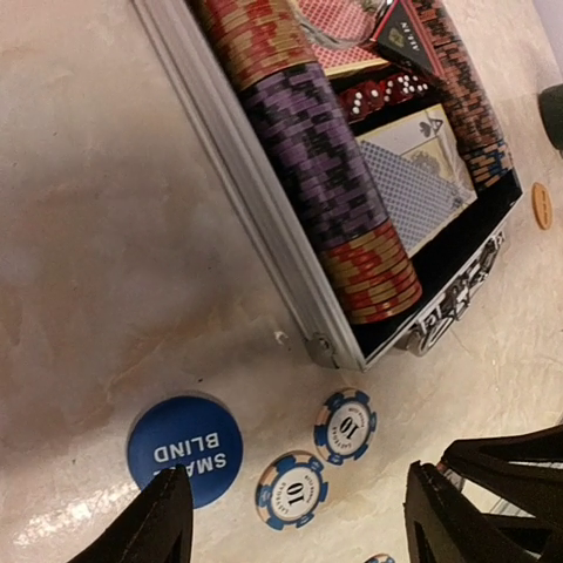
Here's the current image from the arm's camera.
To set a cup down as far from the orange disc at (542, 205) as possible, which side of the image should it go on, right or left?
left
If this photo were flipped left to right, would the blue card deck at (414, 194) appear to the right or left of the blue SMALL BLIND button at (183, 450)?
left
To touch the orange disc at (542, 205), would the camera have to travel farther than the blue SMALL BLIND button at (183, 450) is from it?
yes
Reading the picture like a line of English text, which of the blue card deck at (414, 194) or the blue SMALL BLIND button at (183, 450) would you reach first?
the blue SMALL BLIND button
